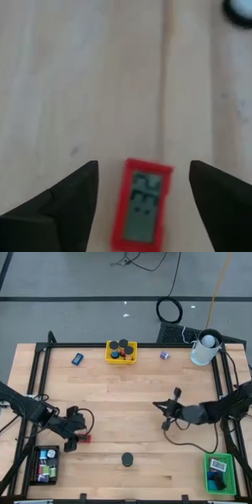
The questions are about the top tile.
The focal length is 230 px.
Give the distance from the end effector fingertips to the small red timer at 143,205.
approx. 5.5 centimeters
